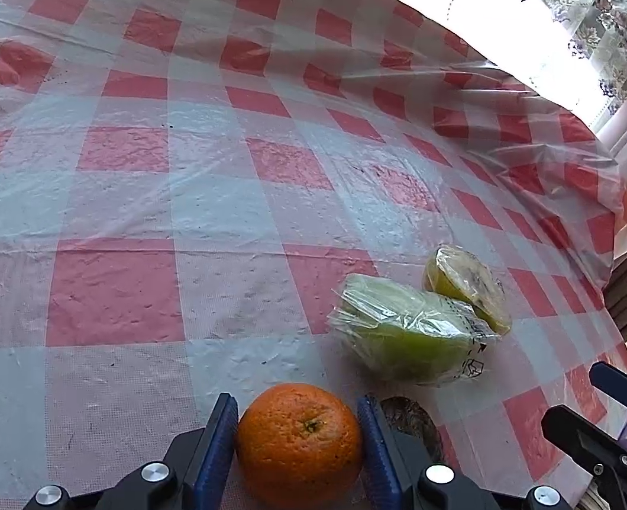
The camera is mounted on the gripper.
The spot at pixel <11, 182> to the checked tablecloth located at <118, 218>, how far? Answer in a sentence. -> My estimate is 75 mm.
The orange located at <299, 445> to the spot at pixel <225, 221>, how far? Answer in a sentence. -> My estimate is 129 mm.
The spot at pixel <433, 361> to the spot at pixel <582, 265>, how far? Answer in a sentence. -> My estimate is 461 mm.
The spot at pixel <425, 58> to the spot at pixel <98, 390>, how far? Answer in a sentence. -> My estimate is 623 mm.
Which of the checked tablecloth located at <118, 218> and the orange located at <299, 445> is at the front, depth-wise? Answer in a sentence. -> The orange is closer.
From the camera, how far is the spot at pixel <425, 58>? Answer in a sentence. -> That's 527 mm.
